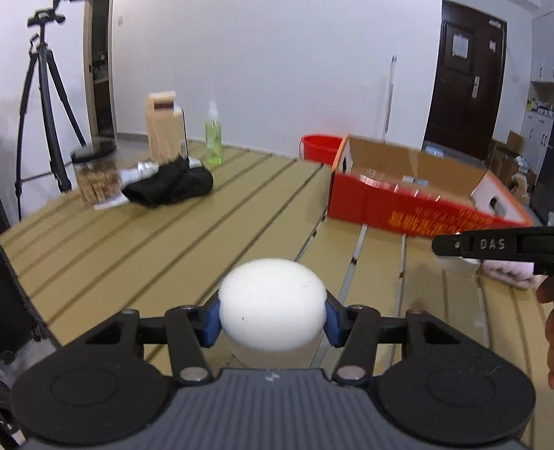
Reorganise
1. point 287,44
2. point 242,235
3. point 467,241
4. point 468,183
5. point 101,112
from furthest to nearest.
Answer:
point 101,112 → point 287,44 → point 468,183 → point 242,235 → point 467,241

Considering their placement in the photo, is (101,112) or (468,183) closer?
(468,183)

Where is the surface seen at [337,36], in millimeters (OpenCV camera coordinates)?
(345, -1070, 1221)

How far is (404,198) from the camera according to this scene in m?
0.31

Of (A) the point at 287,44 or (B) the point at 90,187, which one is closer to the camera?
(B) the point at 90,187

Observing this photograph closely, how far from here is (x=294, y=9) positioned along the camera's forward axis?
1220mm

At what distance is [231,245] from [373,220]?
18.9cm

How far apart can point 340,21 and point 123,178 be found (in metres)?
1.44

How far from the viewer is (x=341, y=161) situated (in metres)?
0.41

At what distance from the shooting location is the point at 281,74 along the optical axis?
147.6 cm

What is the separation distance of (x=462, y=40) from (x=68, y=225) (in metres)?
4.12

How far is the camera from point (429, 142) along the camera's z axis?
3.15m

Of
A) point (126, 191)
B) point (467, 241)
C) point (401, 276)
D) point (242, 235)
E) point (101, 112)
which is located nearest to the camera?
point (467, 241)

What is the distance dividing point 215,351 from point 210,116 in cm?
43.5

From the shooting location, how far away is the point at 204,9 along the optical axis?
4.641 feet

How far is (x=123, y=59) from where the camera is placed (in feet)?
6.41

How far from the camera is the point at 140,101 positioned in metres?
2.12

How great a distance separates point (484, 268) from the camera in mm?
279

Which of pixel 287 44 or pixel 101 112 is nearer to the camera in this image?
pixel 287 44

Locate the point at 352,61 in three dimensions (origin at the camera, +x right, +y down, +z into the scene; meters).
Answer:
(0.428, -0.918, 1.265)

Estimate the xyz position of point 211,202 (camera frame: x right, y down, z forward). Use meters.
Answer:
(-0.097, -0.033, 0.392)

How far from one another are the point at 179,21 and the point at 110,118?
5.775 ft

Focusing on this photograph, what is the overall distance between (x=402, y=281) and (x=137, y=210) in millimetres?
369
